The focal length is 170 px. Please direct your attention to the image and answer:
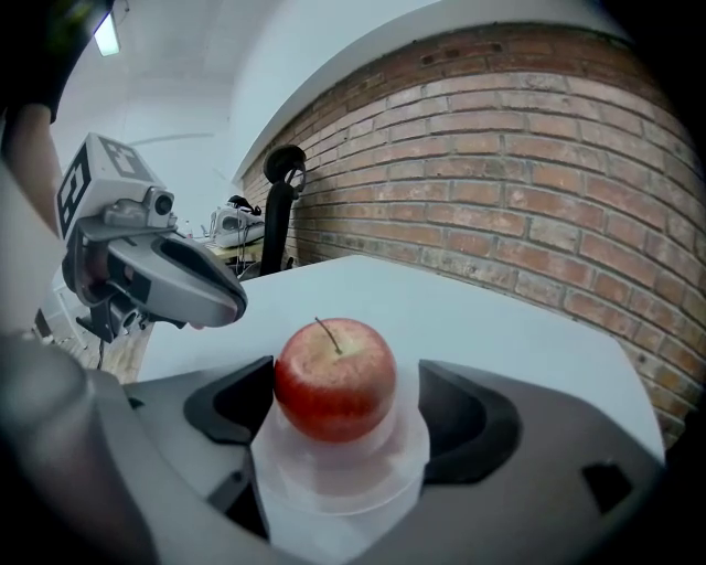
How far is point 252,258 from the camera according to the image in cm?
100.2

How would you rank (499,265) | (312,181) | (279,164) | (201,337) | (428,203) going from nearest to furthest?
(201,337) < (499,265) < (428,203) < (279,164) < (312,181)

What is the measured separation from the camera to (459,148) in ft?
0.94

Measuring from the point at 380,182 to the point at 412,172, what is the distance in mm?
111

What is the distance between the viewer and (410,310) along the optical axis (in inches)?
11.12

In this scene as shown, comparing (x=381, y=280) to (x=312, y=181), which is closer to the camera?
(x=381, y=280)

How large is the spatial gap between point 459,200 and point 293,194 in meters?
0.57

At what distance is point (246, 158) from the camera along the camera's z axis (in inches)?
41.38

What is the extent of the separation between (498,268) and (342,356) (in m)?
0.42

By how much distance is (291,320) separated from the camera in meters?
0.26

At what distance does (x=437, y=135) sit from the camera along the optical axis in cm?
31.0

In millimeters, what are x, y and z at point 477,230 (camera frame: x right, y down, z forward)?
(297, -118, 323)

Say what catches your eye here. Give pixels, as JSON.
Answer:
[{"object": "pale plate", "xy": [330, 484]}]

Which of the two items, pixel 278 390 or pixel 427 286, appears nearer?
pixel 278 390

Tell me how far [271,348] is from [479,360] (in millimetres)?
272

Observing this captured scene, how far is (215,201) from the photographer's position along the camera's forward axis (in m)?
1.63

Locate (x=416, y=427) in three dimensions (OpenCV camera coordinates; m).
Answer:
(0.060, 0.131, 0.114)

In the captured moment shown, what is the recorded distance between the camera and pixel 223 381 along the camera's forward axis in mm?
52
